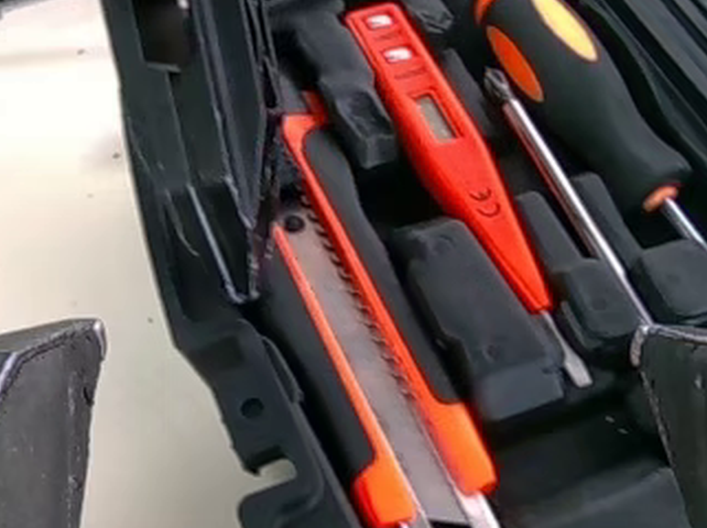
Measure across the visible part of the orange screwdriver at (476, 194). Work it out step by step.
Real size: about 1.6 cm
Endpoints: (445, 213), (502, 180)
Size in pixels = sqrt((502 - 445)^2 + (213 - 180)^2) = 66 px
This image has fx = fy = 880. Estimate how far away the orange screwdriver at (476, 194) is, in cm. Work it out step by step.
Depth = focal length * real size / size in pixels = 880 * 1.6 / 66 = 21.3 cm
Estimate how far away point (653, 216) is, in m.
0.213
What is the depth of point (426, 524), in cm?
17.1
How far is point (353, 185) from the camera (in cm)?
21.6
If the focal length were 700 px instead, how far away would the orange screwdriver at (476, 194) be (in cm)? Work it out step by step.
Depth = focal length * real size / size in pixels = 700 * 1.6 / 66 = 17.0 cm
